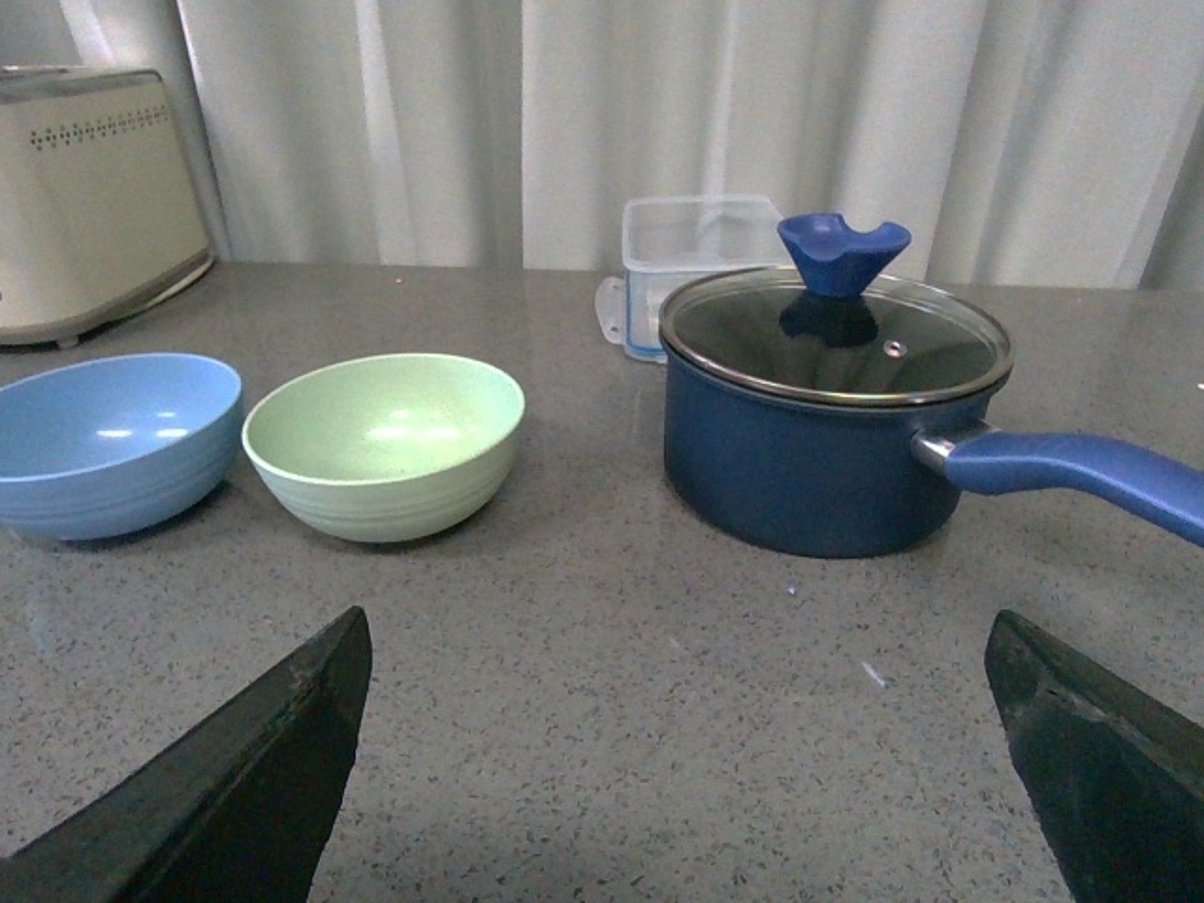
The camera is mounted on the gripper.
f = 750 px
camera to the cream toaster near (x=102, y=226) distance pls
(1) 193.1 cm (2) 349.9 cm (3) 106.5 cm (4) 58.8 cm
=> 4
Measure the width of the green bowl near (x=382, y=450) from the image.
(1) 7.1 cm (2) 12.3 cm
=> 2
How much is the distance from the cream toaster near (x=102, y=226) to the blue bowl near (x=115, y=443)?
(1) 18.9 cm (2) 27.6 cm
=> 2
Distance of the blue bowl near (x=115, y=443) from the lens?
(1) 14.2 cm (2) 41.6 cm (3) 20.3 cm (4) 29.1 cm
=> 2
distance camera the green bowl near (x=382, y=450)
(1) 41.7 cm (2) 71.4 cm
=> 1
